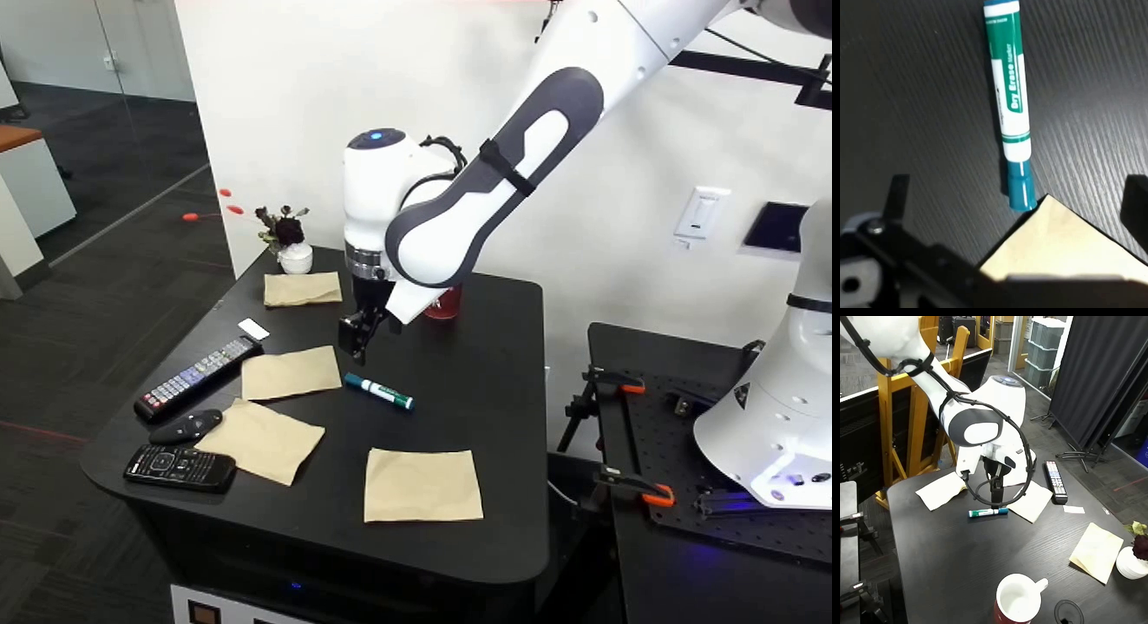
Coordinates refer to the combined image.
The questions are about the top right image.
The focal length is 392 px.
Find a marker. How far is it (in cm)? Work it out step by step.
Location: (1014, 111)
Endpoints: (997, 106), (1027, 103)
Size in the image = √((1027 − 997)² + (106 − 103)²) = 30 px
Physical size ≈ 1.8 cm
Depth = focal length × physical size ÷ size in the image = 392 × 1.8 ÷ 30 = 23.5 cm
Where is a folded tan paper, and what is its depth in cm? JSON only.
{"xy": [1062, 251], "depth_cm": 28.4}
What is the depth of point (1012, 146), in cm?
24.5
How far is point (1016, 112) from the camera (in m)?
0.235
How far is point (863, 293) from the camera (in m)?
0.116
